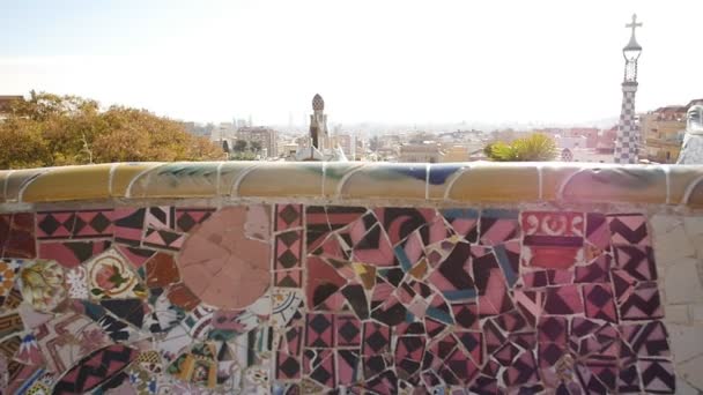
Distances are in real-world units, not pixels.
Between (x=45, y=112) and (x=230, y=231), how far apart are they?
1613 centimetres

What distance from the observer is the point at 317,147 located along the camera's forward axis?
14.1m

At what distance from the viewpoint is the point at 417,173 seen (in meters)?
1.87

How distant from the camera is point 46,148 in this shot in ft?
43.4

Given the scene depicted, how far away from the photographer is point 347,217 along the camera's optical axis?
6.31 ft

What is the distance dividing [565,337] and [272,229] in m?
1.03

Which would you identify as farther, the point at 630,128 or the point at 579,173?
the point at 630,128

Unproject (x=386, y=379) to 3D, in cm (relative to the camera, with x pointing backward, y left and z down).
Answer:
(-193, -12, 61)

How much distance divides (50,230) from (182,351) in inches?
24.1

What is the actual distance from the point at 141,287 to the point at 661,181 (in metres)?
1.72

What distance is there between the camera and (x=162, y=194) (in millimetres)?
1934

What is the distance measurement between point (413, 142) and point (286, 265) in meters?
48.5

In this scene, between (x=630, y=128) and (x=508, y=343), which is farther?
(x=630, y=128)

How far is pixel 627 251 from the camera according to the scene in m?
1.83

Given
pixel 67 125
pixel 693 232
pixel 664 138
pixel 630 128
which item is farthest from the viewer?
pixel 664 138

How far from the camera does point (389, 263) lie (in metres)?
1.92

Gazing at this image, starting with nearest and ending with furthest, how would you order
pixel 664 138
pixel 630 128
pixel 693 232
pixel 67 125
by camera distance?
1. pixel 693 232
2. pixel 630 128
3. pixel 67 125
4. pixel 664 138

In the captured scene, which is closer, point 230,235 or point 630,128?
point 230,235

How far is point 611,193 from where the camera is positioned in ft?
5.85

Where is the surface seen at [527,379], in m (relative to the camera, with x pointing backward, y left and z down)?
(-1.88, -0.57, 0.59)

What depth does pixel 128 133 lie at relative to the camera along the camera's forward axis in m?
12.8

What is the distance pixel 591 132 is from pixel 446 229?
4811 cm

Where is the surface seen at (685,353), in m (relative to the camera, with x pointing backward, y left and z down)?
(-1.81, -1.05, 0.49)
